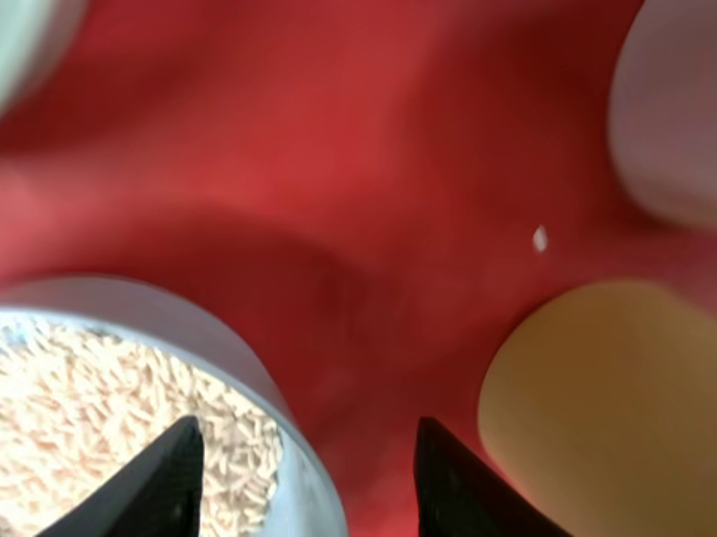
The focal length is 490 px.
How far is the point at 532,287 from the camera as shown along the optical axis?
0.140 metres

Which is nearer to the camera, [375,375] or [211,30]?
[211,30]

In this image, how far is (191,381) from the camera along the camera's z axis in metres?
0.122

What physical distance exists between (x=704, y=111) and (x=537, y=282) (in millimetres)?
54

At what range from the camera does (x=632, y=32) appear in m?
0.120

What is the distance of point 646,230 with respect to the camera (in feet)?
0.464

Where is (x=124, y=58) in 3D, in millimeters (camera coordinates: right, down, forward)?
(-50, -45, 100)

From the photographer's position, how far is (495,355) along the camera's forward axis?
0.474 feet

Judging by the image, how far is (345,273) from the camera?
0.416 feet

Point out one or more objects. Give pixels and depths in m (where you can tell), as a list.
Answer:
- pale blue bowl (281,410)
- white cup (716,121): 0.103 m
- yellow cup (643,410): 0.109 m

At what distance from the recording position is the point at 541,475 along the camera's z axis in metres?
0.124

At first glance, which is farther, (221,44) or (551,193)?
(551,193)

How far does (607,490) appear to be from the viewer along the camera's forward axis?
0.107 meters

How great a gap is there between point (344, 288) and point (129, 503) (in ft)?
0.255

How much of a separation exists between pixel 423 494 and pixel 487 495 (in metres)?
0.027

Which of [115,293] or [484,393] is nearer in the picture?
[115,293]

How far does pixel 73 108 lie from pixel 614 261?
14.4cm

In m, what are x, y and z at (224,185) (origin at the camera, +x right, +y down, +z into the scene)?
(-0.032, -0.020, 0.113)
